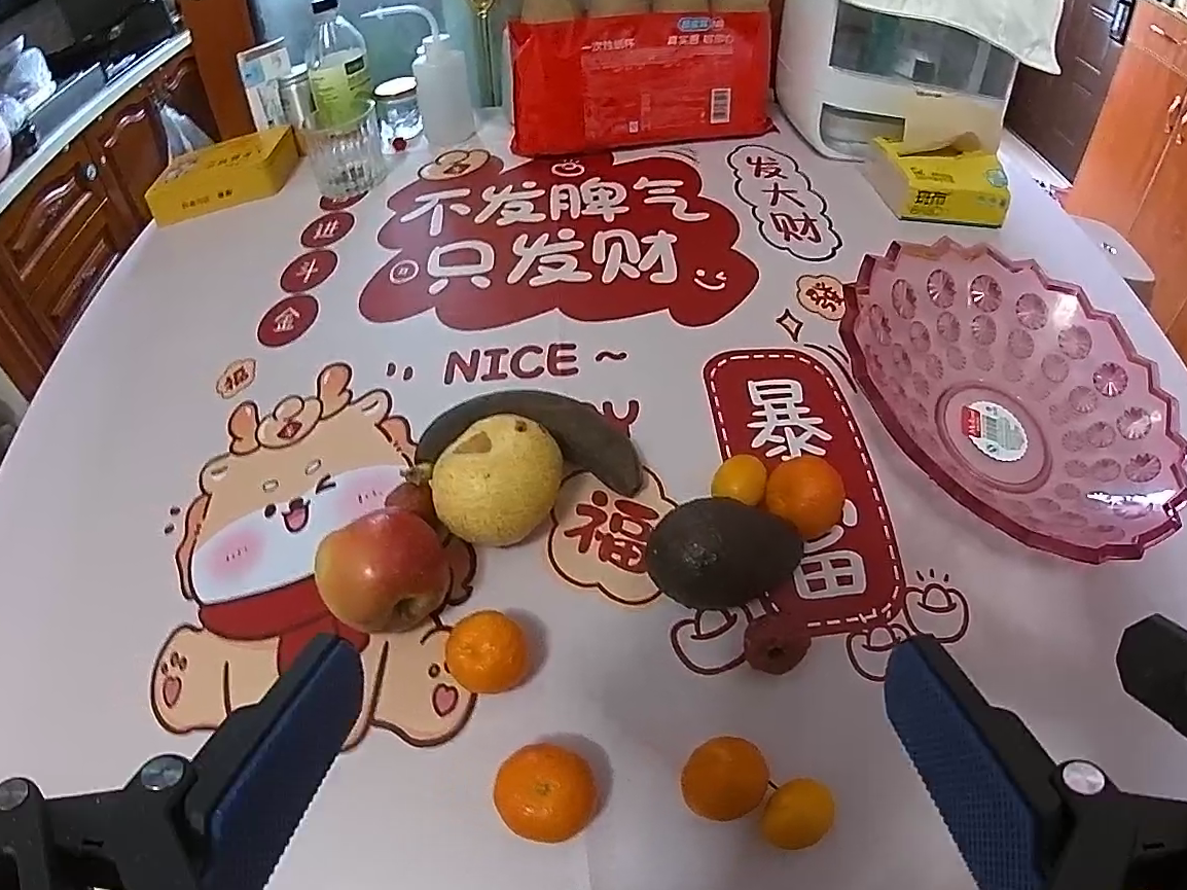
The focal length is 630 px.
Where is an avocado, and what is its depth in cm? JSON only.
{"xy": [714, 552], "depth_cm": 29.6}
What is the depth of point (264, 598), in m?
0.32
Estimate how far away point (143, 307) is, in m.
0.49
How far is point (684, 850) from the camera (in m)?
0.25
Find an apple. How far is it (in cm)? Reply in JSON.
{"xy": [383, 570], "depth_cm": 27.6}
